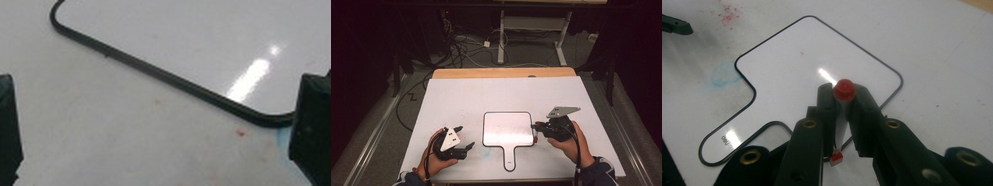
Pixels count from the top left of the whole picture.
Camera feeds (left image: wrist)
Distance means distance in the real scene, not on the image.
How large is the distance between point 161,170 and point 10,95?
3.10 inches

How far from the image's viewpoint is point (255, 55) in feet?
0.628

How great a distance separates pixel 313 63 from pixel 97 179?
0.355 feet

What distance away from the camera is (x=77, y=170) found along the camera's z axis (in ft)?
0.553

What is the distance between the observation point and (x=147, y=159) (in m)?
0.167

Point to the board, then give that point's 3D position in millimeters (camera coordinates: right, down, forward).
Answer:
[187, 8], at (11, -46, 222)

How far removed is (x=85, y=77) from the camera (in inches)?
8.05

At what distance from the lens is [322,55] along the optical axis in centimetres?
18.5

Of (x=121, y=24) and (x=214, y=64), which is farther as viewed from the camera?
(x=121, y=24)

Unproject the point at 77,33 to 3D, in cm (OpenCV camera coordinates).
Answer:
(-4.9, -3.3, 22.2)

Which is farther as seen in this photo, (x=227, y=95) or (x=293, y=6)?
(x=293, y=6)

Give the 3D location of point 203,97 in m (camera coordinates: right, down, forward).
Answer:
(0.017, 0.002, 0.182)

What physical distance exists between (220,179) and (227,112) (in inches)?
1.29

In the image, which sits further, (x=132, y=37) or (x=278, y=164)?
(x=132, y=37)

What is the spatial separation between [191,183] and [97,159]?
0.043 m

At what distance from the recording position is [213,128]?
17.3 cm

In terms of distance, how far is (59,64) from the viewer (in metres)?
0.214

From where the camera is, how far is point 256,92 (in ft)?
0.583
